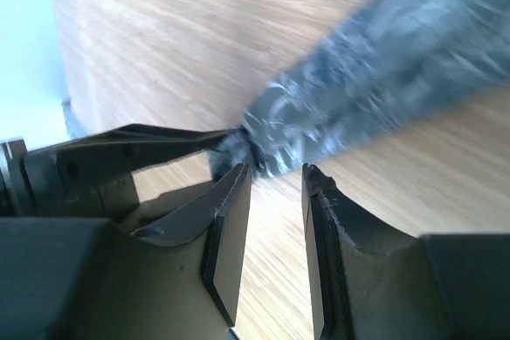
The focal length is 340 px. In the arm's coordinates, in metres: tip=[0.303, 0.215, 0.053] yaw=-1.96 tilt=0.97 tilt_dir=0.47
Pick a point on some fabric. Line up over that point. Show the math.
Fabric: at (468, 21)
Going straight down, the gripper lands at: (328, 151)
Error right in the image ≈ 0.058 m
Error up in the image ≈ 0.064 m
Image right, in the arm's axes = (cos(yaw), sin(yaw)) = (cos(-1.96), sin(-1.96)) = (-0.379, -0.925)
Image up, in the arm's axes = (-sin(yaw), cos(yaw)) = (0.925, -0.379)
Move = error right × image right + error up × image up = 0.058 × (-0.379, -0.925) + 0.064 × (0.925, -0.379) = (0.037, -0.078) m
New position = tip + move = (0.303, 0.215) + (0.037, -0.078) = (0.340, 0.137) m
Distance to move = √(0.037² + (-0.078)²) = 0.086 m
Lined up to begin with (within 0.02 m)? 0.086 ≥ 0.02, so no
